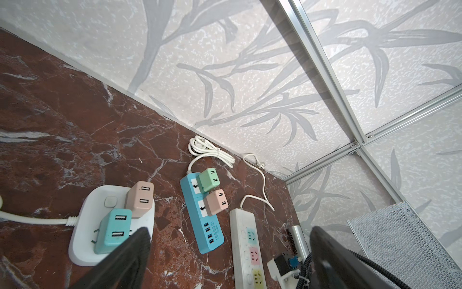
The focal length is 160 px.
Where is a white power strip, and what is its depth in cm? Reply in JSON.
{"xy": [249, 276], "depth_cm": 36.1}
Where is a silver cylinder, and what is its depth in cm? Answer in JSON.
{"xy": [296, 233], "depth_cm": 59.8}
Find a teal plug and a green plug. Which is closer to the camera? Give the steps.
Teal plug: at (114, 226), depth ≈ 20.1 cm
Green plug: at (209, 180), depth ≈ 36.3 cm
Depths: 20.1 < 36.3
Closer to the camera: teal plug
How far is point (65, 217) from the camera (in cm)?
22.9
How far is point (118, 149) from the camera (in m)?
0.33
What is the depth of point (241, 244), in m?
0.39
